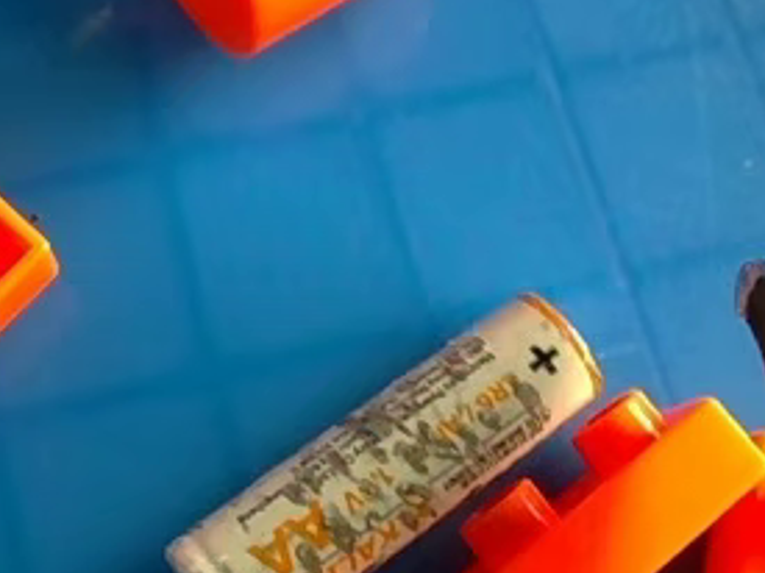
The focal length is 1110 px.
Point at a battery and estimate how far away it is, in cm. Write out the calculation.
Pixel: (468, 410)
Endpoints: (349, 417), (430, 527)
Apparent span = √((430 - 349)² + (527 - 417)²) = 137 px
Physical span ≈ 1.4 cm
Distance = focal length × physical span / apparent span = 1110 × 1.4 / 137 = 11.3 cm
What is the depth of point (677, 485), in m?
0.108
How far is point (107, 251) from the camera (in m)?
0.129
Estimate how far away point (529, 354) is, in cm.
11.4
